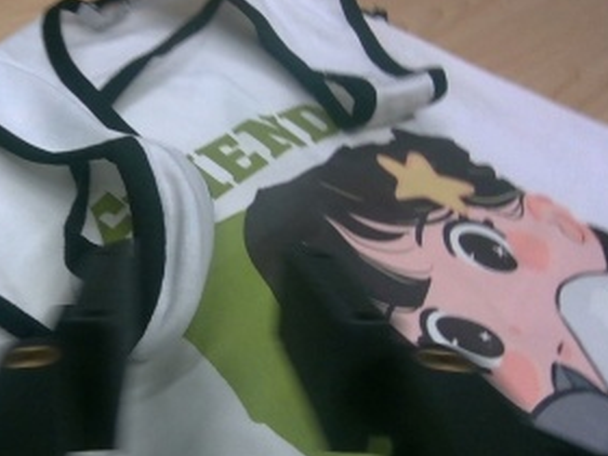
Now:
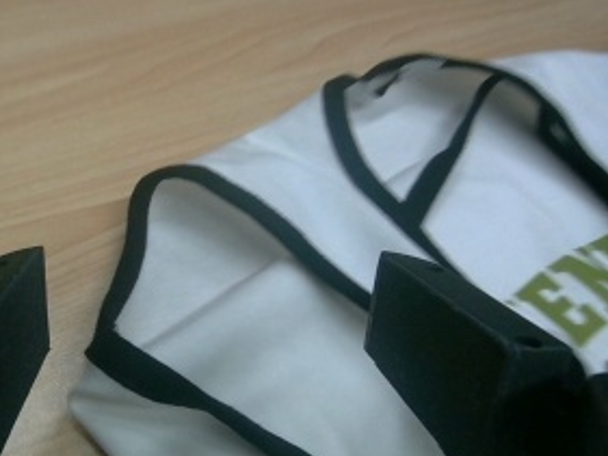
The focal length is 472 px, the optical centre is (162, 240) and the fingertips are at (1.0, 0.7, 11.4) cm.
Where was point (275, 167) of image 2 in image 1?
out of view
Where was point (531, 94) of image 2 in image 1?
[240, 5]
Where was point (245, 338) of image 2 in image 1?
out of view
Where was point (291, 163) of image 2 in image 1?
out of view
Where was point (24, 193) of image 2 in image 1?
out of view
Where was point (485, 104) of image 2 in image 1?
[213, 22]
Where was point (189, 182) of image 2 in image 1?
out of view
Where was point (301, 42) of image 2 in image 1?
out of view
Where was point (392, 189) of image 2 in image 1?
[94, 82]
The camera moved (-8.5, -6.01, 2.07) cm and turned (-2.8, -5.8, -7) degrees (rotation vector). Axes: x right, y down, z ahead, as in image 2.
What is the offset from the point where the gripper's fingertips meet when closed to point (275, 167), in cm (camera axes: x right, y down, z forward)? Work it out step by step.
Same point in image 1: out of view, so can't triangulate
Depth: about 17.9 cm
Right of the camera = (x - centre x) * depth / focal length = (275 - 162) * 17.9 / 472 = 4.3 cm
Down from the camera = (y - centre y) * depth / focal length = (167 - 240) * 17.9 / 472 = -2.8 cm
From the fingertips = (right, down, depth) - fingertips = (4.3, -2.8, 17.9) - (1.0, 0.7, 11.4) = (3.3, -3.5, 6.5) cm
Between the fingers? no
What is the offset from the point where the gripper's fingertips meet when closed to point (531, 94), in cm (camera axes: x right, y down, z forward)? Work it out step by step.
Same point in image 1: (240, 5)
Lens distortion: small
With the camera's turn undone = (240, 5) rotated by (2.8, 5.8, 7) degrees = (324, -16)
Disparity in x = 324 - 531 = -207 px
Pixels from centre = 324 - 162 = 162 px
Depth = (focal length * move right - pixels from centre * move ahead) / disparity = (472 * (-8.5) - 162 * 2.07) / (-207) = (-4012 - 335.34) / (-207) = -4347.34 / (-207) = 21.0 cm
Right of the camera: about 16.6 cm
Down from the camera: about -6.6 cm
From the fingertips = (right, down, depth) - fingertips = (16.6, -6.6, 21.0) - (1.0, 0.7, 11.4) = (15.6, -7.3, 9.6) cm
Between the fingers? no
